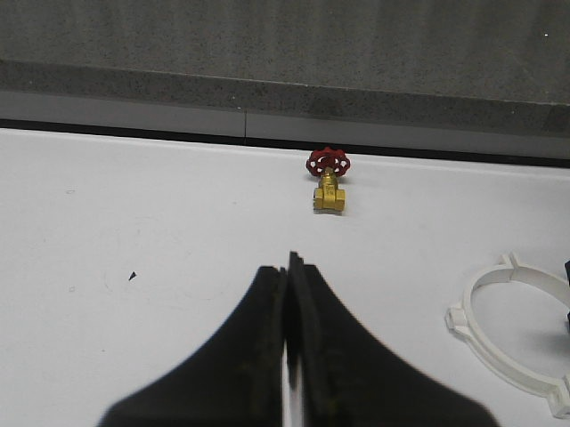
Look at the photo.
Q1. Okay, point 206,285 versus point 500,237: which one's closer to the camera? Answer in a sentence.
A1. Out of point 206,285 and point 500,237, closest to the camera is point 206,285.

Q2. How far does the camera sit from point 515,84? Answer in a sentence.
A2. Point 515,84 has a depth from the camera of 54.5 cm.

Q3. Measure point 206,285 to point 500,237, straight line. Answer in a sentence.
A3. A straight line from point 206,285 to point 500,237 would be 31.9 cm long.

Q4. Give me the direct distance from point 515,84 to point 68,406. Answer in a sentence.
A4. The Euclidean distance from point 515,84 to point 68,406 measures 57.4 cm.

